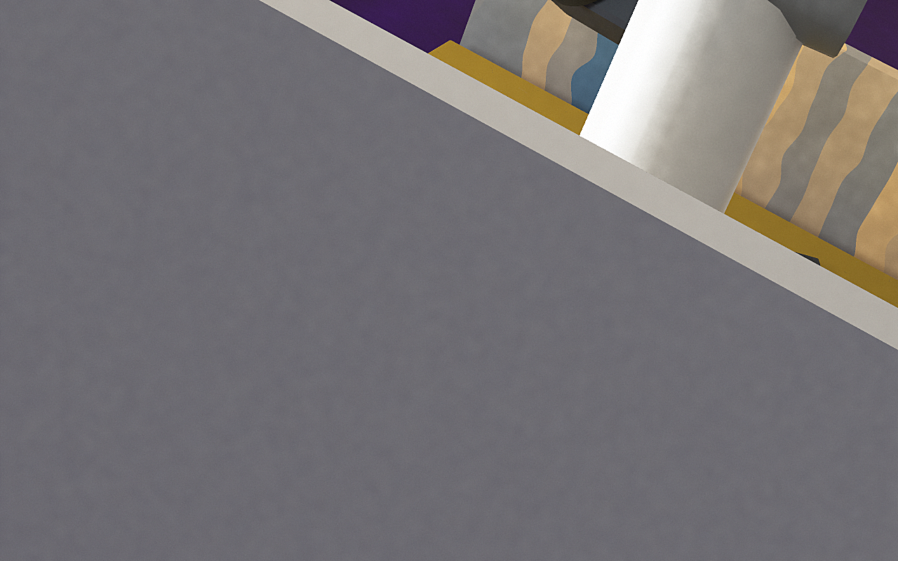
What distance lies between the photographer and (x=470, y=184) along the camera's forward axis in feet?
1.573

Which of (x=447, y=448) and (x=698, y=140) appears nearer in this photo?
(x=447, y=448)

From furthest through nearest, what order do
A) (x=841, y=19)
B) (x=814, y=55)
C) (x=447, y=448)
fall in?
(x=814, y=55) > (x=841, y=19) > (x=447, y=448)

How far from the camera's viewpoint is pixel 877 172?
5.019 feet

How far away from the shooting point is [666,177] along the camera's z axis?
63.8 centimetres

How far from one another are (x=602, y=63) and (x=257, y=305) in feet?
3.655

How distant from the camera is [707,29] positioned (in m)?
0.626

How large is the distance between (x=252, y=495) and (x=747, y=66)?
9.03 inches

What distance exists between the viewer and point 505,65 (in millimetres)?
1651

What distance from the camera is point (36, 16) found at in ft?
1.721

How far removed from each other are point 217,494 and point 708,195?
20.9cm

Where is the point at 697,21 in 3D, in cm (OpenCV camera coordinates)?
(8.6, -9.0, 62.6)

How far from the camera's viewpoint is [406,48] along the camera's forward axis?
1.613 feet

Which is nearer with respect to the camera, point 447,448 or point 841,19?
point 447,448

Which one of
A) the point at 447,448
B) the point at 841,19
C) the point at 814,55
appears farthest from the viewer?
the point at 814,55

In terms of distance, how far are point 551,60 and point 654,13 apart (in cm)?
99.8

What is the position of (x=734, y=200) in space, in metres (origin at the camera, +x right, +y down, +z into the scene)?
(0.241, -0.068, 1.516)

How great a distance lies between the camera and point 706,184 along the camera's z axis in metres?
0.643

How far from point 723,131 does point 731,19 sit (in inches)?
1.57

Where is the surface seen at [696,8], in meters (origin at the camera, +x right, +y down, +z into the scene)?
(0.086, -0.095, 0.625)

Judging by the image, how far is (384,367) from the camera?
1.693 feet

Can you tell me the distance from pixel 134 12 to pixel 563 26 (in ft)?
3.704
